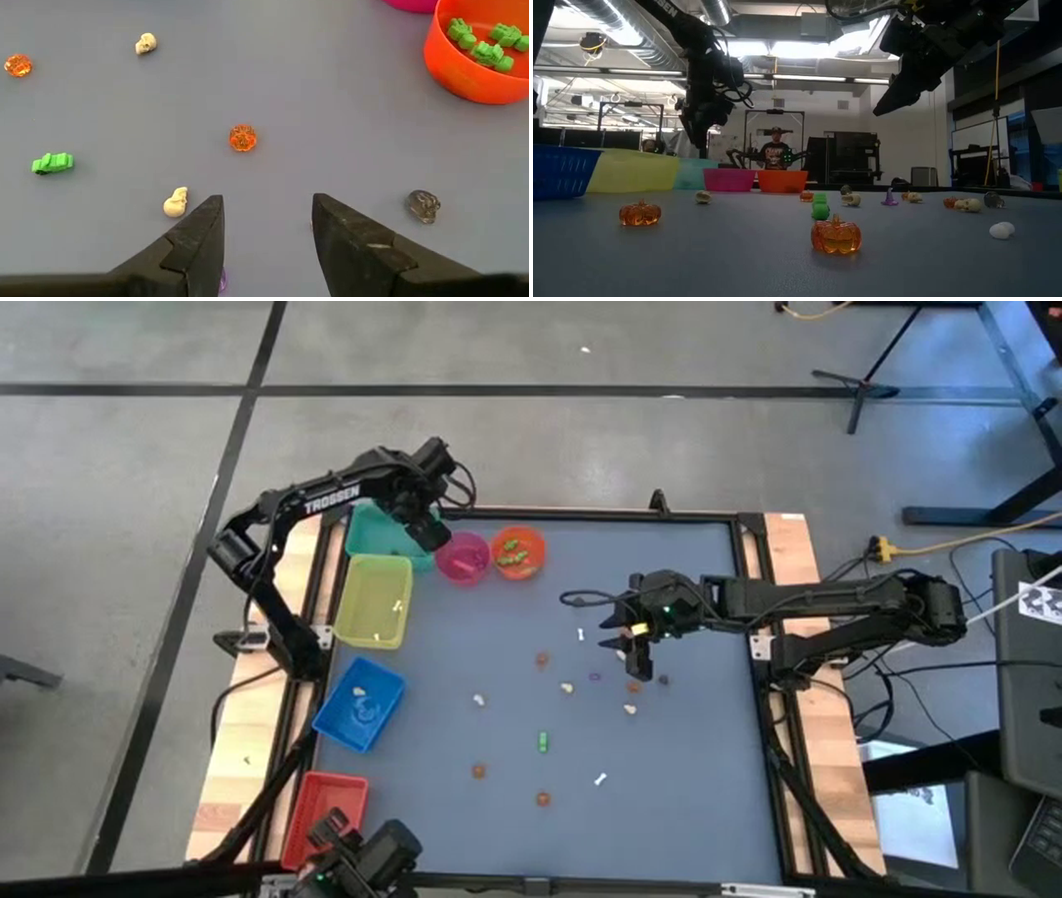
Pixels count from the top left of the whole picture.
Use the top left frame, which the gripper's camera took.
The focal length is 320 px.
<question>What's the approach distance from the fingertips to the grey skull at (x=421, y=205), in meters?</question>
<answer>0.107 m</answer>
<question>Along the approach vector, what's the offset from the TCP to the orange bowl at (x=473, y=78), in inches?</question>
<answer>6.3 in</answer>
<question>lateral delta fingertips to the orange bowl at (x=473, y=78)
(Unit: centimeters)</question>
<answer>right 17.7 cm</answer>
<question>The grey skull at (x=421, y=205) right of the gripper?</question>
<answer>yep</answer>
